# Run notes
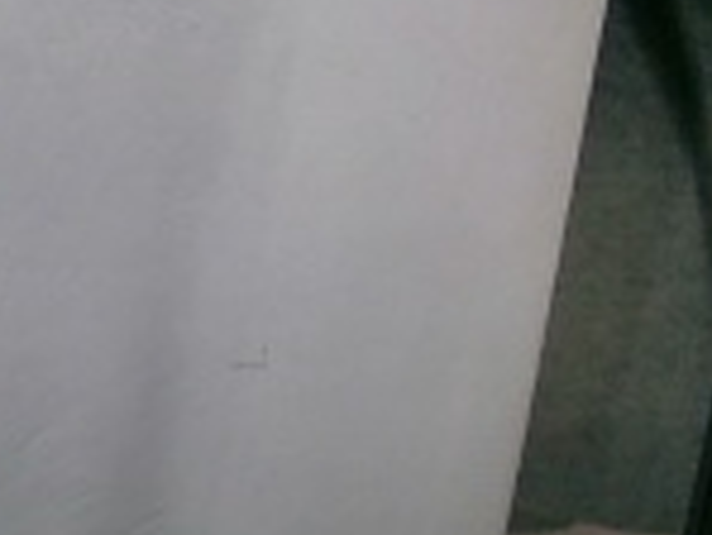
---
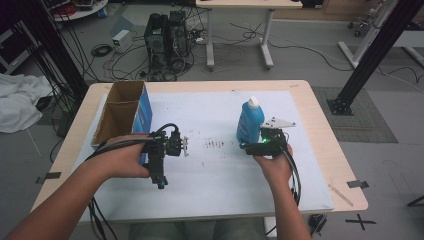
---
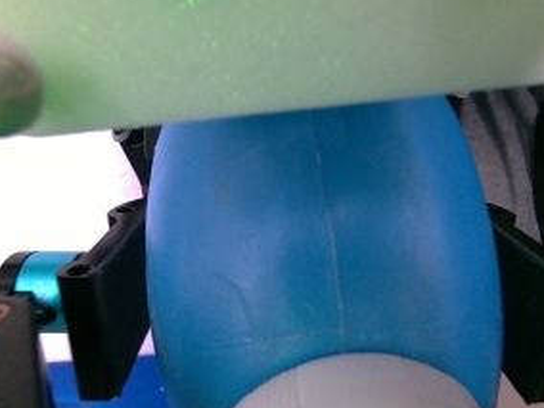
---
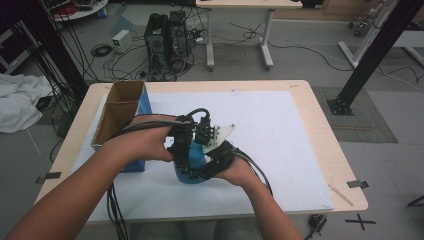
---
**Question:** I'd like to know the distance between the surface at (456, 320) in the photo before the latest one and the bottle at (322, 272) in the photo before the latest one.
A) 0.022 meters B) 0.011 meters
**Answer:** A

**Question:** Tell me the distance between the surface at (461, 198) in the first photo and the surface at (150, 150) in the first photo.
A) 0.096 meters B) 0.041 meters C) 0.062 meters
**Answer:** C

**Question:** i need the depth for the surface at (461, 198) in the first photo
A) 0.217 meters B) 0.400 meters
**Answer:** A

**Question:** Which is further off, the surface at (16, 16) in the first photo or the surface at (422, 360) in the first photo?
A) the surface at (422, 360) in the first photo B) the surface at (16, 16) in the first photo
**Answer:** A

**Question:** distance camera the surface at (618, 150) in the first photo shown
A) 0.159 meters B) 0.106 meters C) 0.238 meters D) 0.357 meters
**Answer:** D

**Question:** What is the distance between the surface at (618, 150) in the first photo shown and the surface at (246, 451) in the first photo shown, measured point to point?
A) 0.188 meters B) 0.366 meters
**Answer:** A

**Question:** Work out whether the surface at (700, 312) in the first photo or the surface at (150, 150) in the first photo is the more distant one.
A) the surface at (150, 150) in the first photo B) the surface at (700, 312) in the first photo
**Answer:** B

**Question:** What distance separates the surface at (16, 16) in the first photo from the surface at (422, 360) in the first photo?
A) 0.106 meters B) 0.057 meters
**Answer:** A

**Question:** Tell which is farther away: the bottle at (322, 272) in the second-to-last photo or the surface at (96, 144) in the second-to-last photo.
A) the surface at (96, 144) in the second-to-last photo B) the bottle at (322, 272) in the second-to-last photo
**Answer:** A

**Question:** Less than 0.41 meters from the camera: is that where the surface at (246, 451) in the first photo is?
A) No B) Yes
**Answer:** B

